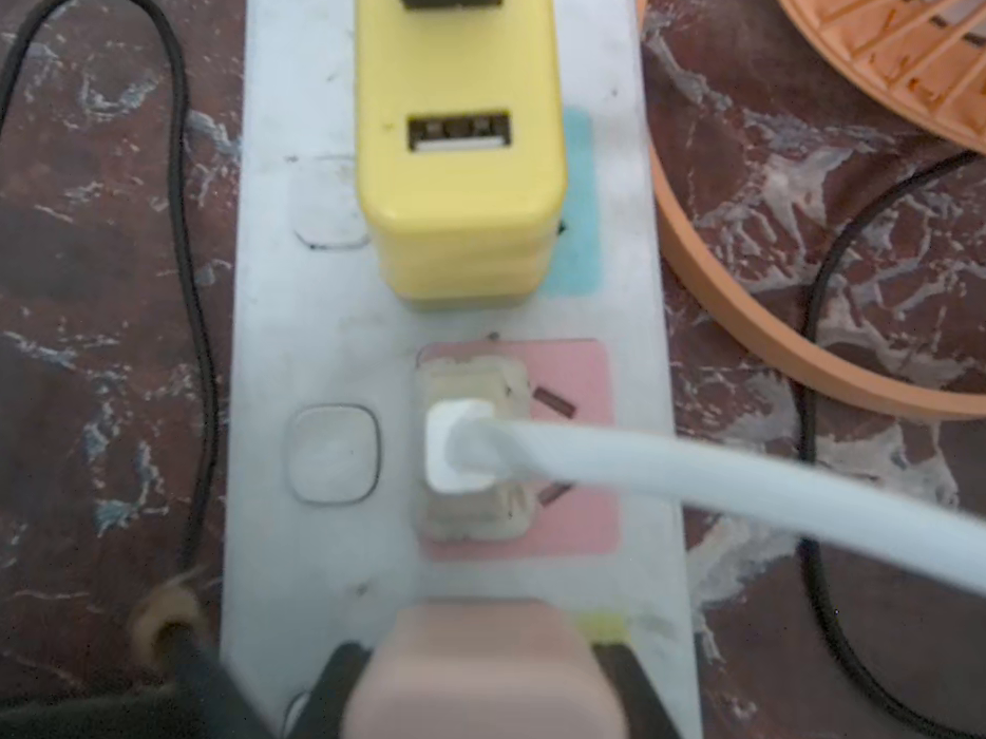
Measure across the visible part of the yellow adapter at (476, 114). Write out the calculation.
True size ~ 2.5 cm
Edge pixels: (357, 123), (561, 108)
Apparent size = sqrt((561 - 357)**2 + (123 - 108)**2) = 205 px
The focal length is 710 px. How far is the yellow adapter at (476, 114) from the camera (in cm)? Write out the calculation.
Distance = focal length * true size / apparent size = 710 * 2.5 / 205 = 8.7 cm
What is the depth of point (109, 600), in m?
0.143
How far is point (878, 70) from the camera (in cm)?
15.3
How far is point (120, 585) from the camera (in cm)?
14.3
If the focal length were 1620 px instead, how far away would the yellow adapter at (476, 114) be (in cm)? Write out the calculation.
Distance = focal length * true size / apparent size = 1620 * 2.5 / 205 = 19.8 cm
